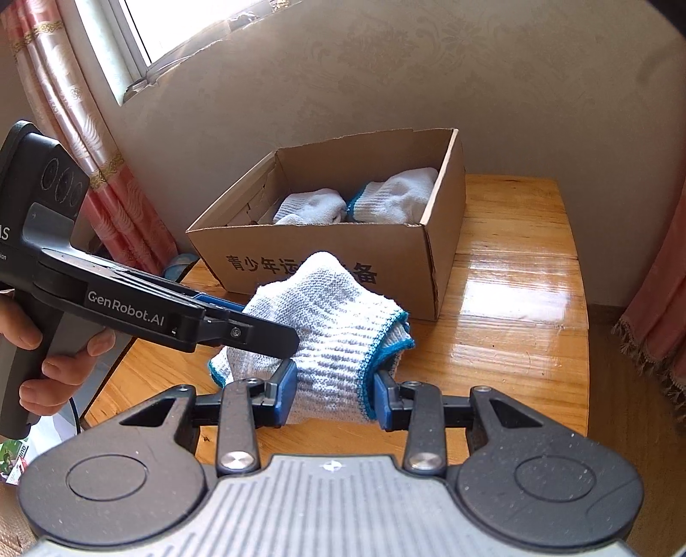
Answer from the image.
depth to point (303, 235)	27.8 cm
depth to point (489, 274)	30.5 cm
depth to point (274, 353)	14.7 cm
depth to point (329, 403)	13.2 cm
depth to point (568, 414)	18.2 cm
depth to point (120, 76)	72.2 cm
